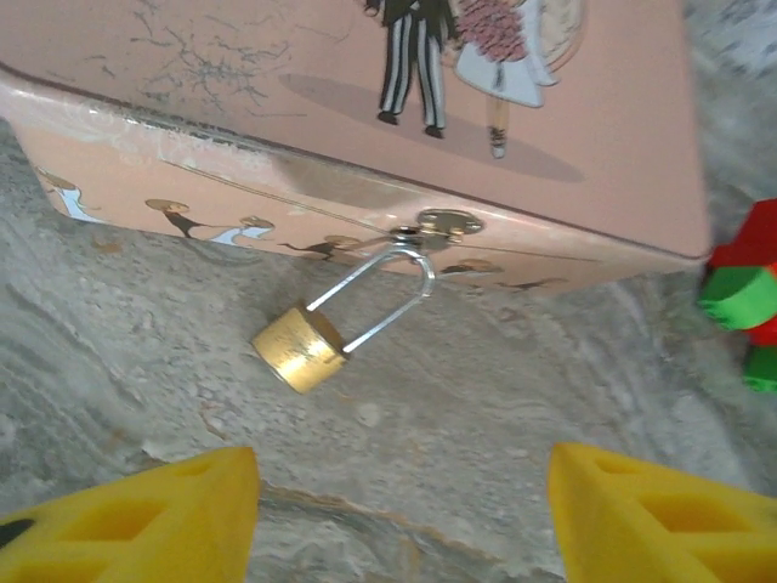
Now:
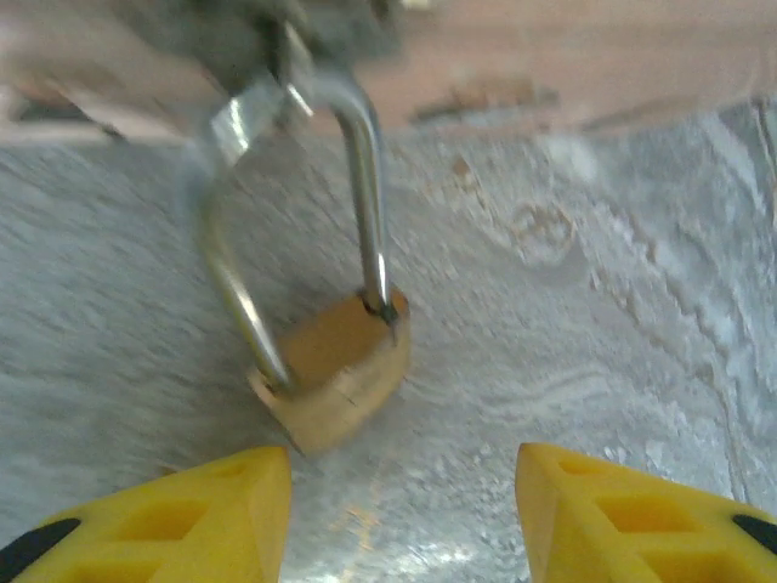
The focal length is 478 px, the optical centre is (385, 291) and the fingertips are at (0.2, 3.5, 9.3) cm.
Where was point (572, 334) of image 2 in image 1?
[530, 379]
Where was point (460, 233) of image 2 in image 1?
[473, 314]
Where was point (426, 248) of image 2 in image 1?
[458, 318]
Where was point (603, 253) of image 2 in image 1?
[547, 339]
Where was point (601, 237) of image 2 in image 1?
[546, 331]
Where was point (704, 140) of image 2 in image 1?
[606, 291]
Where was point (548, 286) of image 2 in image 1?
[516, 350]
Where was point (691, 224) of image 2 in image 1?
[600, 334]
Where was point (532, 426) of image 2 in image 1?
[506, 425]
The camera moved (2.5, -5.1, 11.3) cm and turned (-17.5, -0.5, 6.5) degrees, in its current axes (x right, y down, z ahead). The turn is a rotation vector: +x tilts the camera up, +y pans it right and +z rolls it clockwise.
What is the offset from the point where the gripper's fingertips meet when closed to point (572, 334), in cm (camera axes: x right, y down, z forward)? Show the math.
Match in image 1: (530, 379)
Lens distortion: small
With the camera's turn undone = (530, 379) rotated by (17.5, 0.5, -6.5) degrees = (535, 215)
Shift in y = 215 - 334 = -119 px
Pixels from centre = 215 - 291 = -76 px
Depth = (focal length * move down - pixels from centre * move ahead) / shift = (478 * (-5.1) - (-76) * 11.3) / (-119) = (-2437.8 - (-858.8)) / (-119) = -1579 / (-119) = 13.3 cm
Right of the camera = (x - centre x) * depth / focal length = (572 - 385) * 13.3 / 478 = 5.2 cm
Down from the camera = (y - centre y) * depth / focal length = (334 - 291) * 13.3 / 478 = 1.2 cm
Offset = (right, down, depth) - fingertips = (5.2, 1.2, 13.3) - (0.2, 3.5, 9.3) = (5.0, -2.3, 4.0) cm
Is that point where the fingertips would close? no
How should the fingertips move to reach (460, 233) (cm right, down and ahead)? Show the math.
Match in image 1: (473, 314)
Lens distortion: small
With the camera's turn undone = (473, 314) rotated by (17.5, 0.5, -6.5) degrees = (474, 154)
Shift in y = 154 - 233 = -79 px
Pixels from centre = 154 - 291 = -137 px
Depth = (focal length * move down - pixels from centre * move ahead) / shift = (478 * (-5.1) - (-137) * 11.3) / (-79) = (-2437.8 - (-1548.1)) / (-79) = -889.7 / (-79) = 11.3 cm
Right of the camera = (x - centre x) * depth / focal length = (460 - 385) * 11.3 / 478 = 1.8 cm
Down from the camera = (y - centre y) * depth / focal length = (233 - 291) * 11.3 / 478 = -1.4 cm
Offset = (right, down, depth) - fingertips = (1.8, -1.4, 11.3) - (0.2, 3.5, 9.3) = (1.6, -4.9, 2.0) cm
Is that point where the fingertips would close? no
